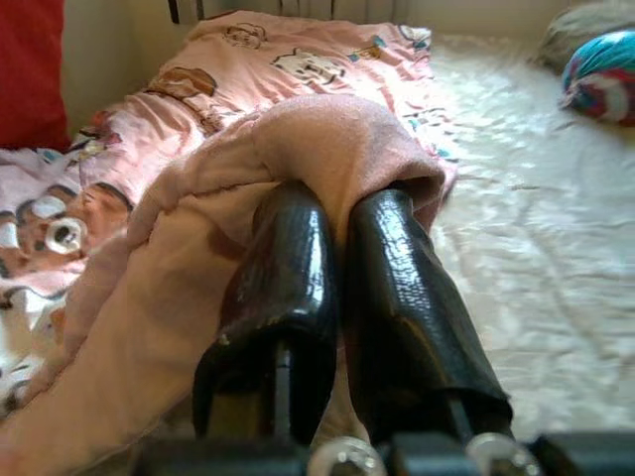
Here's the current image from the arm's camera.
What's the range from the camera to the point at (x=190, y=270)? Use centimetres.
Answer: 11.8
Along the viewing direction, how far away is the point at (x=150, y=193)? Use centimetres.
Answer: 12.9
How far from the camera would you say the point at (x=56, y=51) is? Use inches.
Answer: 25.9
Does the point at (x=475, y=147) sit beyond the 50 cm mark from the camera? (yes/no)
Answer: Yes
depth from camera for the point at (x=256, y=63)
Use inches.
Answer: 38.8
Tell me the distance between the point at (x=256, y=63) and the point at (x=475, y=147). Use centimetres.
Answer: 56.8
